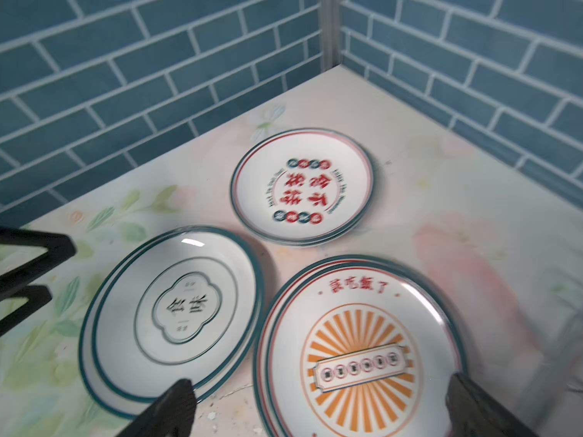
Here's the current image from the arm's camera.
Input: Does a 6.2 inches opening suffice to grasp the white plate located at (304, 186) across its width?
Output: No
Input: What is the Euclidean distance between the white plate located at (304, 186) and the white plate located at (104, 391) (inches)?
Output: 12.2 inches
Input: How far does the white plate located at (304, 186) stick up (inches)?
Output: 1.0 inches
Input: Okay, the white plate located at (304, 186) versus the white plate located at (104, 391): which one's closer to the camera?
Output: The white plate located at (104, 391)
